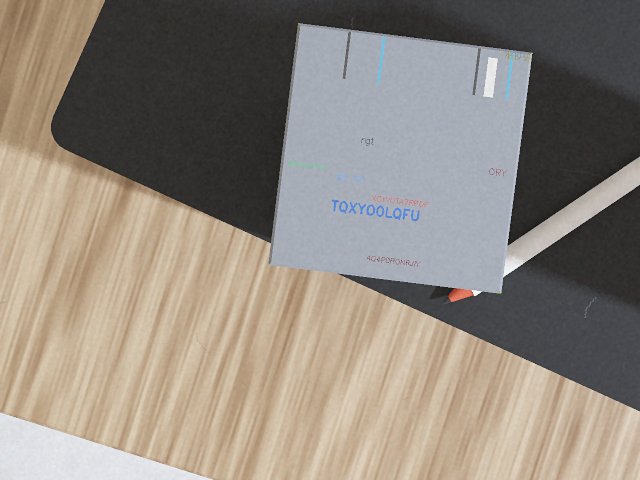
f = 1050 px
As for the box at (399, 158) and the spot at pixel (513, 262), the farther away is the spot at pixel (513, 262).
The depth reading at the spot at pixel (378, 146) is 31.0 centimeters.
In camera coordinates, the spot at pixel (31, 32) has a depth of 50.6 centimeters.
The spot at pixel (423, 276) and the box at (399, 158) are 3.6 centimeters apart.
